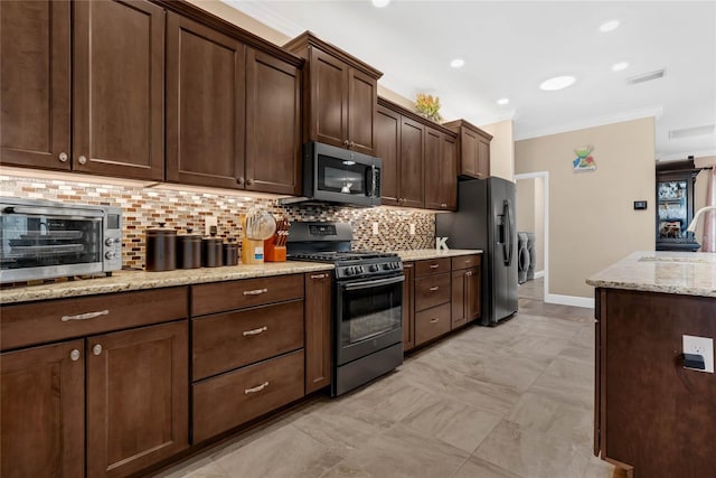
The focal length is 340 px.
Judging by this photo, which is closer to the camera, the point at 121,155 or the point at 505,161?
the point at 121,155

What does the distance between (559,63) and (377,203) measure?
96.4 inches

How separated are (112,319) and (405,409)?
1.67 metres

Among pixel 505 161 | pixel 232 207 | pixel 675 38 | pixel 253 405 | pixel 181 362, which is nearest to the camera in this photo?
pixel 181 362

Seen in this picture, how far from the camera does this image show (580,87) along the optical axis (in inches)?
158

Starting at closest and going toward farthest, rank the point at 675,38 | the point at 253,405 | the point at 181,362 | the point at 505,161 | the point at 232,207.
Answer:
the point at 181,362 → the point at 253,405 → the point at 232,207 → the point at 675,38 → the point at 505,161

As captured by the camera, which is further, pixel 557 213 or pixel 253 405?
pixel 557 213

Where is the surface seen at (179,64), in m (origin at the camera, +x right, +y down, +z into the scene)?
(-0.98, -0.96, 1.86)

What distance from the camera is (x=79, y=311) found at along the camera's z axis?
128 centimetres

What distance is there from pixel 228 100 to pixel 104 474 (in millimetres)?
1939

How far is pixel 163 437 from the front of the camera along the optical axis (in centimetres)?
151

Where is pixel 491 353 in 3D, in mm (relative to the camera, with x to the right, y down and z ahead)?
(1226, 1047, 3111)

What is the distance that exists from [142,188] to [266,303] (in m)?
1.01

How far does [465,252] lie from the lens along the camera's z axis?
3.80 metres

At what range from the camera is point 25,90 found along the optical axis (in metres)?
1.39

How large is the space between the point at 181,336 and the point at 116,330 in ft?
0.86

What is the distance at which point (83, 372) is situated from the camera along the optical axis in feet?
4.24

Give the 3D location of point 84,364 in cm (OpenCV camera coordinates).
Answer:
(-105, 48, 130)

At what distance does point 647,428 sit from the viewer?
53.9 inches

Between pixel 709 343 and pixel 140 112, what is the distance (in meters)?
2.65

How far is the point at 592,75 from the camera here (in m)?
3.72

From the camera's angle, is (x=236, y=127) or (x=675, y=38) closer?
(x=236, y=127)

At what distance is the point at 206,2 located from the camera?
7.74 feet
